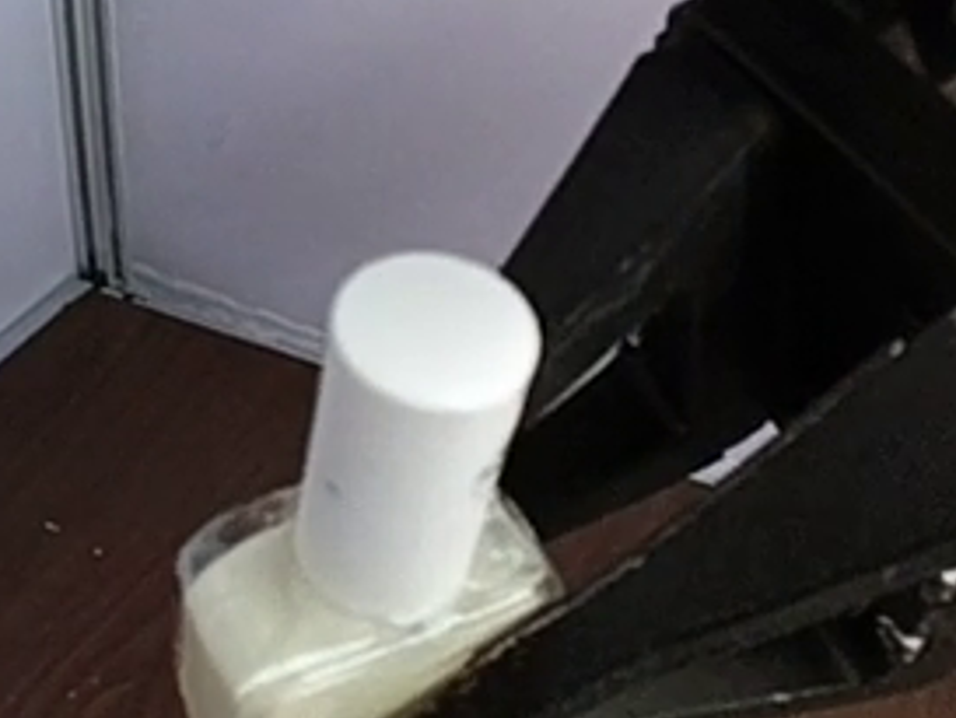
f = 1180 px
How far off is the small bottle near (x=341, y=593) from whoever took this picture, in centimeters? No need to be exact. around 10cm
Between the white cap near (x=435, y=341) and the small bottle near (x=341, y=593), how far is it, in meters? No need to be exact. around 0.03m
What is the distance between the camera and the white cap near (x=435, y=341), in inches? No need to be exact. around 3in
